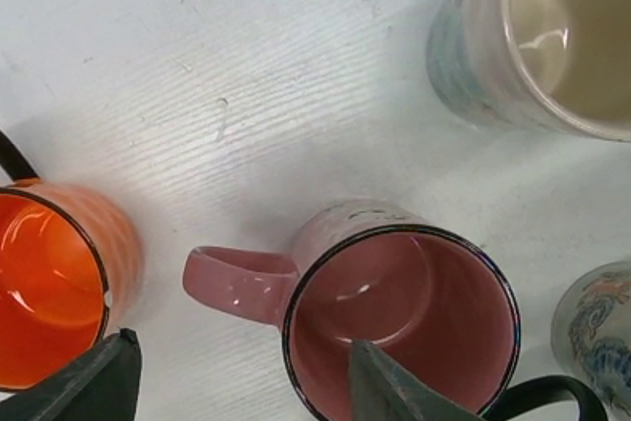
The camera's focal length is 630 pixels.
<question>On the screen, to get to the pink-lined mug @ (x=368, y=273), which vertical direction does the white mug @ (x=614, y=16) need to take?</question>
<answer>Down</answer>
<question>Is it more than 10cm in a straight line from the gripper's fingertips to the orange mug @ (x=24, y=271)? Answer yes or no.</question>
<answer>Yes</answer>
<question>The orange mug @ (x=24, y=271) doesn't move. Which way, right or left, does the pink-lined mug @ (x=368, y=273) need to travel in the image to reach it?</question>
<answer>Left</answer>
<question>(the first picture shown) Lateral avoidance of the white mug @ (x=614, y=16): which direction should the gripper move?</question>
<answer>Left</answer>
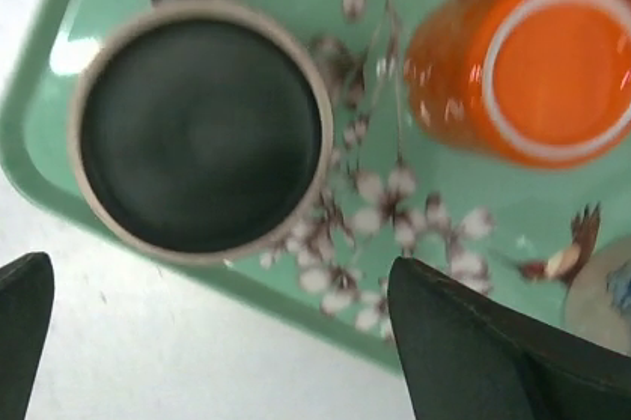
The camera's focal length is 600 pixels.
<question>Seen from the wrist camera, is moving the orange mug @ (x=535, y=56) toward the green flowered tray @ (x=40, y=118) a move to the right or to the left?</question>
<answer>Left</answer>
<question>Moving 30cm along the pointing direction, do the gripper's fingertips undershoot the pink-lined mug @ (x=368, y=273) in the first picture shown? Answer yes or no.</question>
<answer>No</answer>
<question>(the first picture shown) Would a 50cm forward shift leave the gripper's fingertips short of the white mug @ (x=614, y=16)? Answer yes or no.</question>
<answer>No</answer>
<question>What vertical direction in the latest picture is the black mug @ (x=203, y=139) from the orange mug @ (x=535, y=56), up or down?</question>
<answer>Down</answer>
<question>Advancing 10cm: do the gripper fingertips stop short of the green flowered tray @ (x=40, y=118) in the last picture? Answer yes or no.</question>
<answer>Yes</answer>
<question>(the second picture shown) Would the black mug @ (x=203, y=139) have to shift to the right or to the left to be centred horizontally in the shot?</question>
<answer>Right</answer>
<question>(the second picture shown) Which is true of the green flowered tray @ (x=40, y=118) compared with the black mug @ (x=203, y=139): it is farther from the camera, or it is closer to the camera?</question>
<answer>Farther</answer>
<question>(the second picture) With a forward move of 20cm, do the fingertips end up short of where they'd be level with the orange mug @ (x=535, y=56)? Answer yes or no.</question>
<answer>No</answer>
